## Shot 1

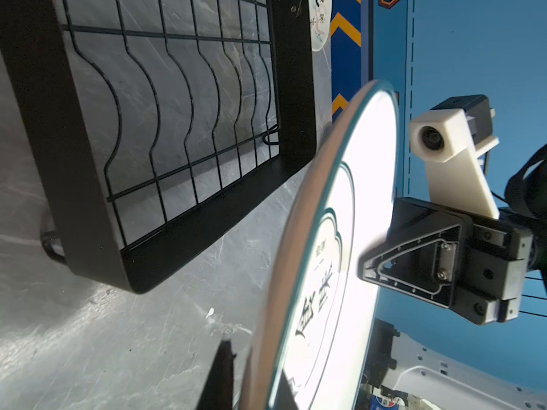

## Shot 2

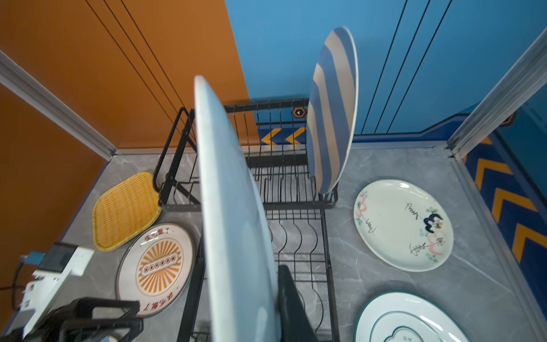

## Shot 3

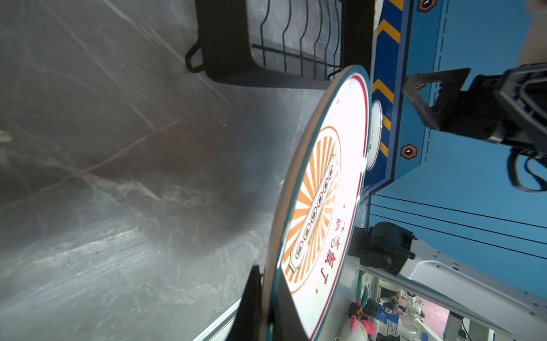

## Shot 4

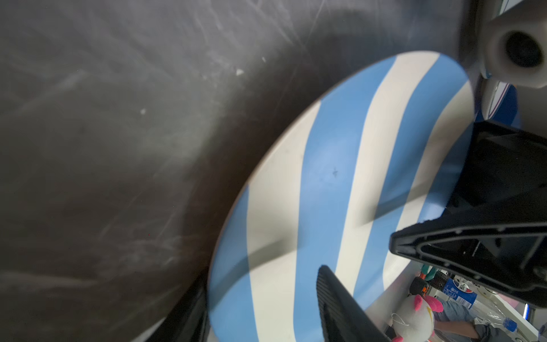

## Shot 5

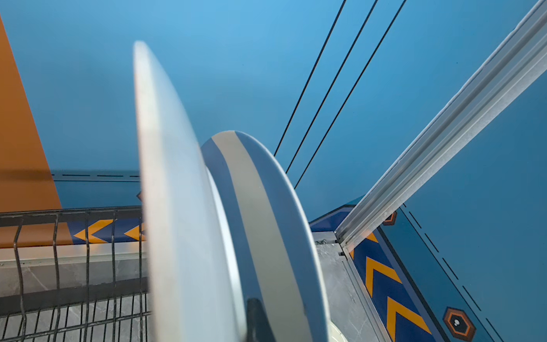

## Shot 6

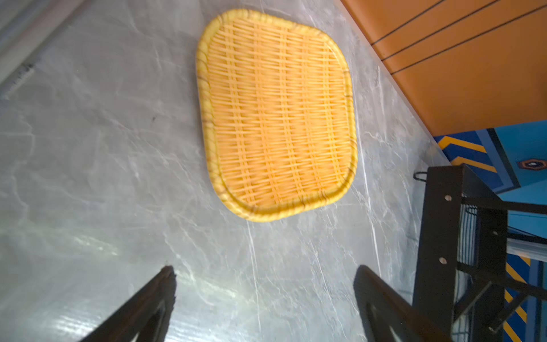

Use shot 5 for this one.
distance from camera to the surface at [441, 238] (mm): 505
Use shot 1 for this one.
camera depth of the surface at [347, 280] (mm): 201
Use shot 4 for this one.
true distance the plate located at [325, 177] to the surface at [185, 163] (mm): 64
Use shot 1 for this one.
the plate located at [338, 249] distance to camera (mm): 169
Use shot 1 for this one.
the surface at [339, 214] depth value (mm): 155
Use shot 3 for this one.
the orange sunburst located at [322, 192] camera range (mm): 156
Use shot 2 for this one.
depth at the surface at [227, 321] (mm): 46
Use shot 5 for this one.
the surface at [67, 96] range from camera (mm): 254
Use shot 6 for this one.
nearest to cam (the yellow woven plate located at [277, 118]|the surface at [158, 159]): surface at [158, 159]
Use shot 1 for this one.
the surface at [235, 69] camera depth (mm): 310
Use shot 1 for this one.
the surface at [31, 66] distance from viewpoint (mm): 110
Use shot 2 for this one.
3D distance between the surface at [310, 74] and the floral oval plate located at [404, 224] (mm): 397
